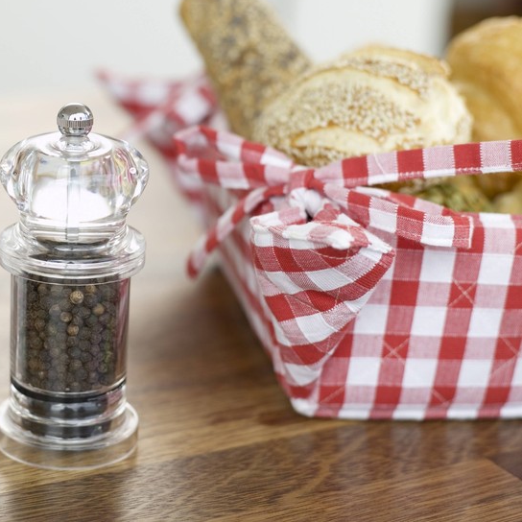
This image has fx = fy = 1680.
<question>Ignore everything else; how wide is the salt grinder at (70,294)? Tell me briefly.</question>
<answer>Somewhere near 4.4 cm.</answer>
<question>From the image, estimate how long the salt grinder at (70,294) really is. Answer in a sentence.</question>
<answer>That's around 14.0 cm.</answer>
